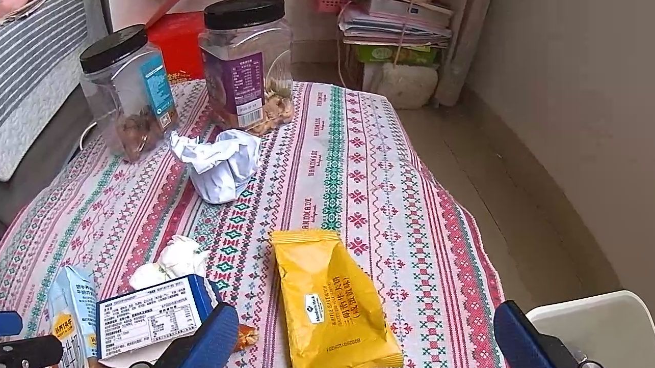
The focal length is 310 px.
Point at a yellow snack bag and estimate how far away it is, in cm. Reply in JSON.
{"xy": [333, 303], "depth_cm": 23.3}
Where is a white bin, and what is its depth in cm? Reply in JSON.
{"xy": [619, 329], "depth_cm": 28.7}
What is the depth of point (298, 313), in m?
0.222
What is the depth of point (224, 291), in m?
0.236
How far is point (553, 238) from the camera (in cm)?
68.0
